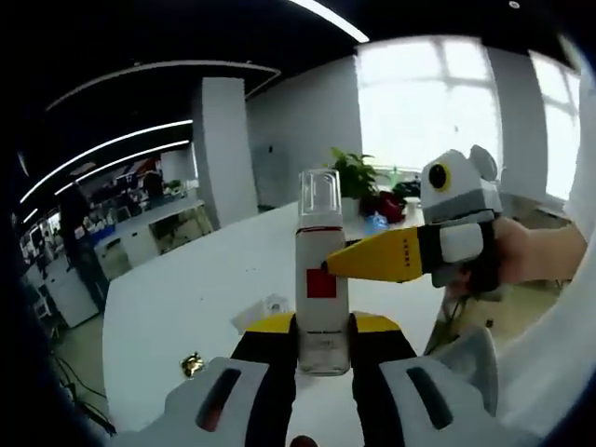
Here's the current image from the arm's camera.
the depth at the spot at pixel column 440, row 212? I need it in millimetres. ~160 millimetres
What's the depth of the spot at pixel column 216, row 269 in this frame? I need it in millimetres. ~697 millimetres
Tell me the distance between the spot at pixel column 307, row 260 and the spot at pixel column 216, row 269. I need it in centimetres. ~72.4 centimetres
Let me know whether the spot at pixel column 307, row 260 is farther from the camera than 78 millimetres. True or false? true
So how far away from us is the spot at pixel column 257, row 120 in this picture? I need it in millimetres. ~3071 millimetres
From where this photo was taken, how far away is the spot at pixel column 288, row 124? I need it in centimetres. ~274.6 centimetres
